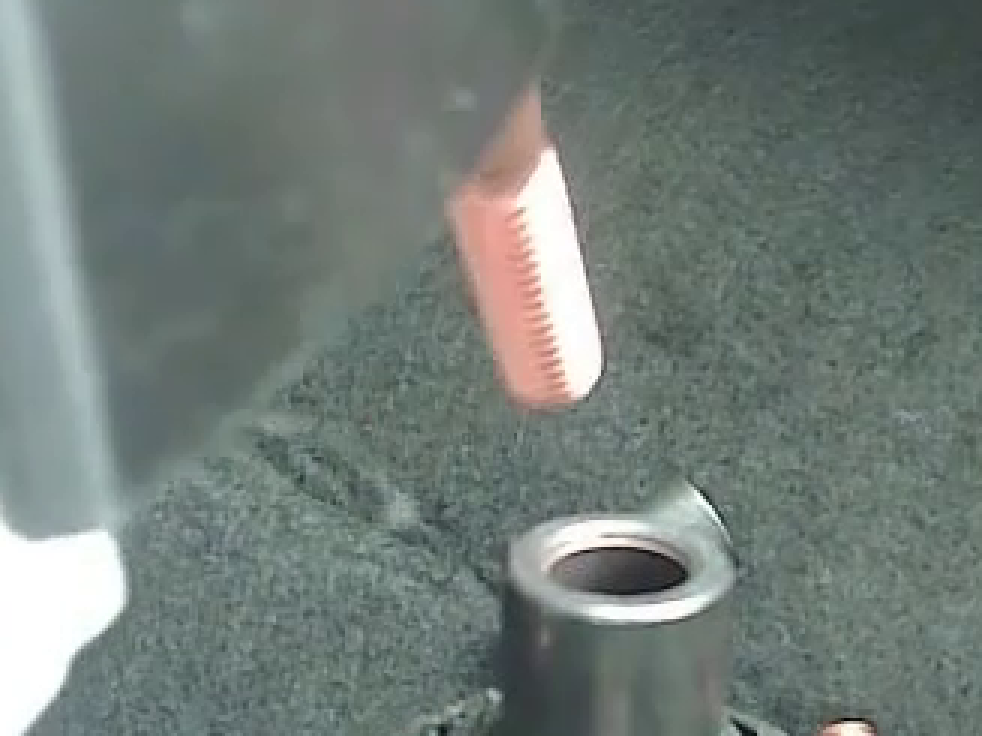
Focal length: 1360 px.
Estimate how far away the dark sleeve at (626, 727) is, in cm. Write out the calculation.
Actual size ≈ 1.9 cm
Edge pixels: (496, 721), (718, 732)
Size in pixels = √((718 - 496)² + (732 - 721)²) = 222 px
Depth = focal length × actual size / size in pixels = 1360 × 1.9 / 222 = 11.6 cm
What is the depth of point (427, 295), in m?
0.251
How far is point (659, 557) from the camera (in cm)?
11.9
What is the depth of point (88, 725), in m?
0.225
